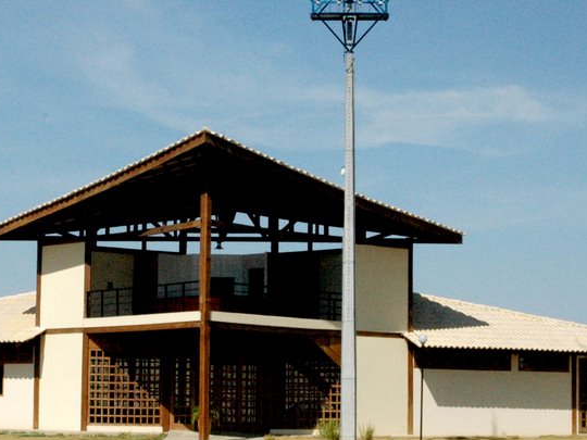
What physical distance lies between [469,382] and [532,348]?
2213 millimetres

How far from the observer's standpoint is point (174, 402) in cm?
3619

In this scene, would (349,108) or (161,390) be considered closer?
(349,108)

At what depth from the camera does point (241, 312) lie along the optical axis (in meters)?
35.0

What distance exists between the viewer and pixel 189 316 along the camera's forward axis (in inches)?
1254

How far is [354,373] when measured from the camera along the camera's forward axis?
28.7m

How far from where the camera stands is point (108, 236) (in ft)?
118

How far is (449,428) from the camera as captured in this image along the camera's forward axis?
123 feet

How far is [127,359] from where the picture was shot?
118ft

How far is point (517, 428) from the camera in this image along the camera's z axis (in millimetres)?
38533

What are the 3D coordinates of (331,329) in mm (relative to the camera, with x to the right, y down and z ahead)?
(1072, 3161, 35378)

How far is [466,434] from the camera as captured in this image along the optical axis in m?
37.7

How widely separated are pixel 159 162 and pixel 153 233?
2.82 metres

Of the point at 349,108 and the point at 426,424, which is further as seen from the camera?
the point at 426,424

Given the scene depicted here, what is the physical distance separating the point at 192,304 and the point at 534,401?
12070 millimetres

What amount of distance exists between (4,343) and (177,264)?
19.1 feet

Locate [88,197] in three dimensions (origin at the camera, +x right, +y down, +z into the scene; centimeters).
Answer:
(-570, -64, 3382)

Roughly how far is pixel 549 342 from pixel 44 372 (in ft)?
51.8

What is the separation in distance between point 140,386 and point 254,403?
3439 millimetres

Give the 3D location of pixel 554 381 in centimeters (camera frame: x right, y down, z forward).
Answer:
(824, 513, 3948)

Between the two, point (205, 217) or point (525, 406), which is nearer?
point (205, 217)
